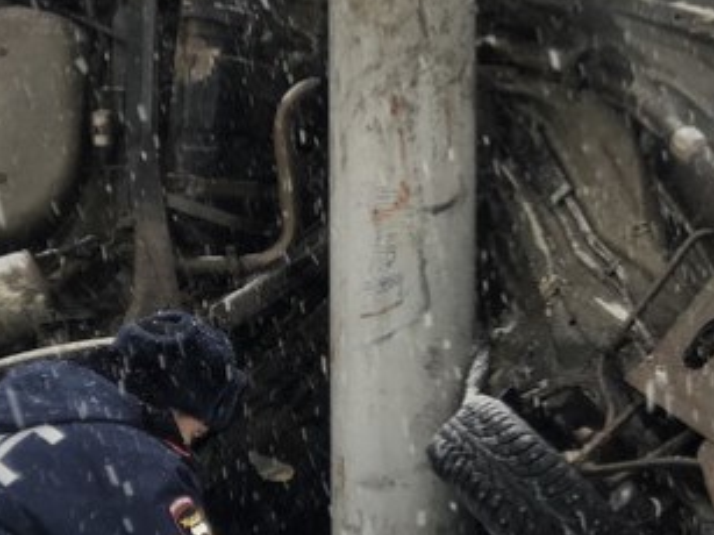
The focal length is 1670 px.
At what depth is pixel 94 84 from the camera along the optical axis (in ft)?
16.1

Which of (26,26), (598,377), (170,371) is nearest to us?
(170,371)

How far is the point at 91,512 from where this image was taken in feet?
9.56

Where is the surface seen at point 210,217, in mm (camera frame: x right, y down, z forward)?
(-401, -136, 4688)

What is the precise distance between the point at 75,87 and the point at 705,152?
181 centimetres

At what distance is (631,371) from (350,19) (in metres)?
1.12

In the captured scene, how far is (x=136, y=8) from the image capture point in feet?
15.8

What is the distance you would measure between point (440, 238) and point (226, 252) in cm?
75

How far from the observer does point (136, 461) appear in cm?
298

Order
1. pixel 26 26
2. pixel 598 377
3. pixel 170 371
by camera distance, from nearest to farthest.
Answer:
pixel 170 371, pixel 598 377, pixel 26 26

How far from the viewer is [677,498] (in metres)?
3.86

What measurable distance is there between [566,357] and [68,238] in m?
1.50

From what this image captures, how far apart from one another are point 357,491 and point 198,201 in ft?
3.22

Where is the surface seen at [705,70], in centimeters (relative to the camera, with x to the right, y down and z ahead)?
(94, -53, 447)

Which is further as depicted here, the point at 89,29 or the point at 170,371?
the point at 89,29

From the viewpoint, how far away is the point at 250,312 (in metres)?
4.53

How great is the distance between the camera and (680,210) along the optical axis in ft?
14.6

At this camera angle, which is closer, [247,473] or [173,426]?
[173,426]

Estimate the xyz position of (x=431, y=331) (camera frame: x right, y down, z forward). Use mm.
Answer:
(187, 161, 4199)

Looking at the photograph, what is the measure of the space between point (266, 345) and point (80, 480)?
175 centimetres

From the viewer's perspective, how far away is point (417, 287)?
419cm

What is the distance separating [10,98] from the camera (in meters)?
4.85
